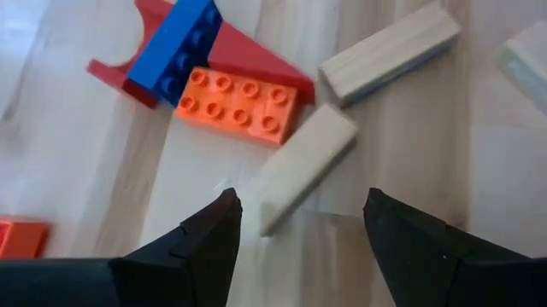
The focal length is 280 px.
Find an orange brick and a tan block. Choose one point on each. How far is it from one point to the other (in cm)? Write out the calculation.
Orange brick: at (239, 96), depth ≈ 15.0 cm
Tan block: at (304, 166), depth ≈ 14.2 cm
Gap across the image ≈ 5.1 cm
Depth gap = 15.0 - 14.2 = 0.8 cm
Distance = √(gap across the image² + depth gap²) = √(5.1² + 0.8²) = 5.2 cm
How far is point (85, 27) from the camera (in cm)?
20.8
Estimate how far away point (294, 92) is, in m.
0.15
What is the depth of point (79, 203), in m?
0.17
